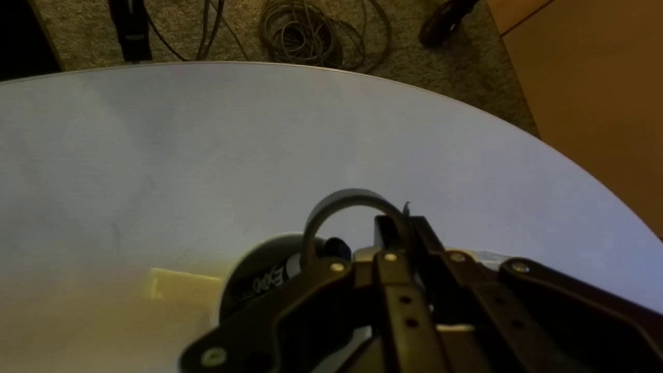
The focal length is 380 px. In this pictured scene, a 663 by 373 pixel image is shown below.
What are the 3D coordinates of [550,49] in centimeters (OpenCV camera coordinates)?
(85.3, -54.6, 149.6)

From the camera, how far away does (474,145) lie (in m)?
0.398

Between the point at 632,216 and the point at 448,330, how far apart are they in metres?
0.524

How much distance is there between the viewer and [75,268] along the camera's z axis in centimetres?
24.3

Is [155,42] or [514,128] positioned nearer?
[514,128]

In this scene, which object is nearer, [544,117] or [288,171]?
[288,171]

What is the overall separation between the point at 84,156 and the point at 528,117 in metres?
1.718

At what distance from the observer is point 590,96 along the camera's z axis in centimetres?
141.1

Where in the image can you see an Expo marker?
(267,280)

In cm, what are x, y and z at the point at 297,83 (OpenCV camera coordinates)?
(-3.2, -9.2, 33.1)

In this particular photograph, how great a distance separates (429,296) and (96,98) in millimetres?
261

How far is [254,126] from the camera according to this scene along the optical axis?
0.309 meters

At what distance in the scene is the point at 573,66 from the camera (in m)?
1.438

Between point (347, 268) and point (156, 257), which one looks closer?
point (347, 268)

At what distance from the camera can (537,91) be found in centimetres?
158.2

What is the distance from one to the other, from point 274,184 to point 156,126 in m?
0.096

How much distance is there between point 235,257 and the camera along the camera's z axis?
28.3cm

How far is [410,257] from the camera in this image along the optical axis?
0.487 ft
